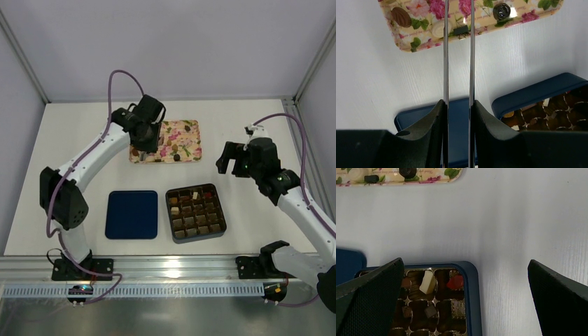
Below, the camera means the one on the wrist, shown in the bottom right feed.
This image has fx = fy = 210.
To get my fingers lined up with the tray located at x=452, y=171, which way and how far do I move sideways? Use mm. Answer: 24mm to the left
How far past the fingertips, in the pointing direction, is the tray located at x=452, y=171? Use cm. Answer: about 21.2cm
